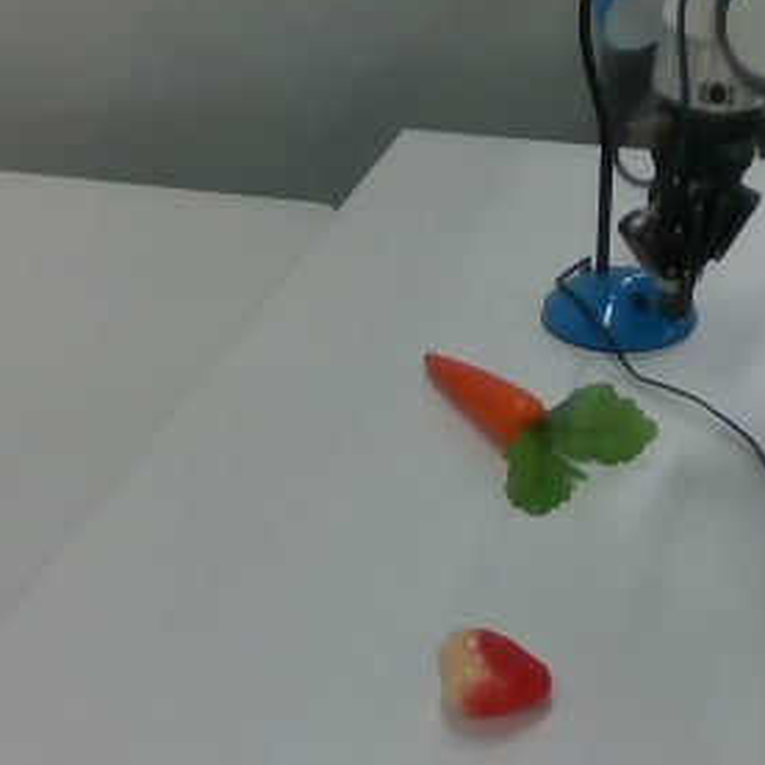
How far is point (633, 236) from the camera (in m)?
1.21
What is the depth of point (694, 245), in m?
1.24
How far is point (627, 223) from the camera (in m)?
1.21
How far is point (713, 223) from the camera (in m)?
1.24
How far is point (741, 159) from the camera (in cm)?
118.2
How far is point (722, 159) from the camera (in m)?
1.18
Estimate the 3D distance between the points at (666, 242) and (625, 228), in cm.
5.0
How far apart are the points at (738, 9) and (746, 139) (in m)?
0.18
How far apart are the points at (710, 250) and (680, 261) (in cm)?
3.7
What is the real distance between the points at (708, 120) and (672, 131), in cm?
2.8
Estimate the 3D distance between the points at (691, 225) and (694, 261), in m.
0.04
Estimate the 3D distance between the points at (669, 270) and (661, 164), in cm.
8.2
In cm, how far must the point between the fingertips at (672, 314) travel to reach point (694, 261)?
4.9
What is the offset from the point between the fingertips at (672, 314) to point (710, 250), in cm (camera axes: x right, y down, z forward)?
2.5, -4.4, -2.7
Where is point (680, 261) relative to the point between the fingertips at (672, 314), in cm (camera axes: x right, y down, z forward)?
-0.2, -3.1, -4.9
